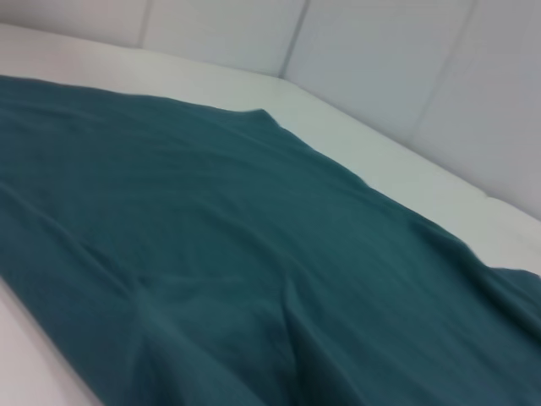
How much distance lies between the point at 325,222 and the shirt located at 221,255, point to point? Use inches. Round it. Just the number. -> 6
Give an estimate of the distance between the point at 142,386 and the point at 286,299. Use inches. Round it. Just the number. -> 5
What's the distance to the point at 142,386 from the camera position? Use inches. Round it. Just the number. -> 10
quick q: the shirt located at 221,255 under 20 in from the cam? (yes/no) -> Yes.
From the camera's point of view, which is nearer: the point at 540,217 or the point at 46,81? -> point at 46,81
